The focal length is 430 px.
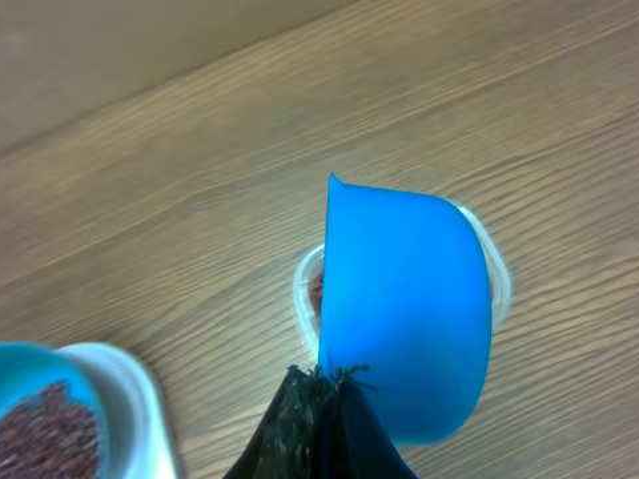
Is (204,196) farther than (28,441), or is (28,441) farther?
(204,196)

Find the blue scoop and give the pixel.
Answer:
[402,306]

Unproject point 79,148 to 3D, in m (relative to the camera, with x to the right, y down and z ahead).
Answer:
(-0.272, -0.103, 0.493)

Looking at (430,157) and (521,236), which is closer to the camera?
(521,236)

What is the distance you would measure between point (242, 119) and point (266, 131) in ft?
0.11

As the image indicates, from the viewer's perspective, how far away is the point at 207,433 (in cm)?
38.5

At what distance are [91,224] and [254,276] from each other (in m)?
0.19

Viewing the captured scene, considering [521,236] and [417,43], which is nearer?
[521,236]

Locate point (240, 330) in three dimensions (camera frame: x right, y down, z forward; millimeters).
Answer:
(-74, 85, 408)

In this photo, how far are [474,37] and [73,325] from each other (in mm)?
516

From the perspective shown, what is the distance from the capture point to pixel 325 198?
0.43 meters

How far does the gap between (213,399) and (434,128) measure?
0.34 metres

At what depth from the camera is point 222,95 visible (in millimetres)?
488

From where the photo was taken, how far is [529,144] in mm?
423

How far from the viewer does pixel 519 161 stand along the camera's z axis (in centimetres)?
41.9

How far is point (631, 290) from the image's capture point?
37.0 centimetres

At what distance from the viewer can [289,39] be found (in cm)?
49.9

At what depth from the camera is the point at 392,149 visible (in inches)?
17.36
